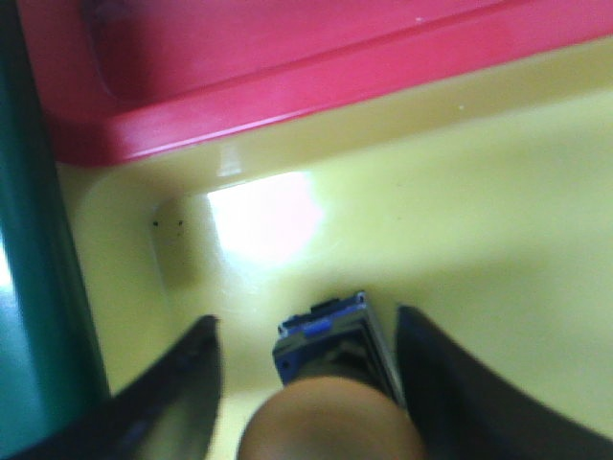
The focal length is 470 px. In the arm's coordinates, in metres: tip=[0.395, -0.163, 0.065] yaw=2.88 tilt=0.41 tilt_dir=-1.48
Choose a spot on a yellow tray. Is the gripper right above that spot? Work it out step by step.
Yellow tray: at (454, 196)
Going straight down, the gripper lands at: (312, 347)
Offset right in the picture ≈ 0.044 m
Offset up in the picture ≈ 0.039 m
Picture right, in the arm's axes = (cos(yaw), sin(yaw)) = (cos(2.88), sin(2.88)) = (-0.966, 0.259)
Picture up, in the arm's axes = (-sin(yaw), cos(yaw)) = (-0.259, -0.966)
Move = offset right × picture right + offset up × picture up = 0.044 × (-0.966, 0.259) + 0.039 × (-0.259, -0.966) = (-0.053, -0.026) m
Goal = tip + move = (0.395, -0.163) + (-0.053, -0.026) = (0.342, -0.189) m
Distance to move = √((-0.053)² + (-0.026)²) = 0.059 m
Lined up (within 0.02 m)? 0.059 ≥ 0.02, so no
